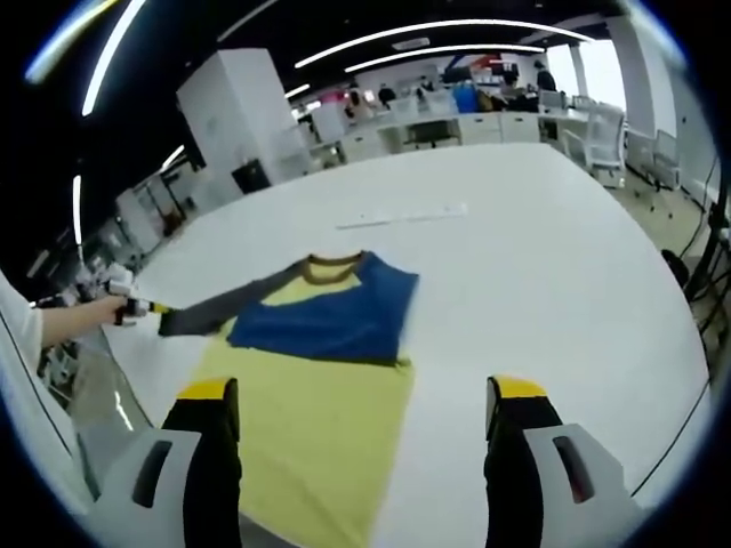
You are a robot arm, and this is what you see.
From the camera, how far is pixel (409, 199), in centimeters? Roughly 58.4 centimeters
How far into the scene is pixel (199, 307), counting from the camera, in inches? Roughly 20.2 inches
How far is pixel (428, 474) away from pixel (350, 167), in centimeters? Roughly 109.7 centimeters
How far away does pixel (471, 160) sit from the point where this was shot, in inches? Roughly 27.5 inches
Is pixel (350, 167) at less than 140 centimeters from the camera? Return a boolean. True
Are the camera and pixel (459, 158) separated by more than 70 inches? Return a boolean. False
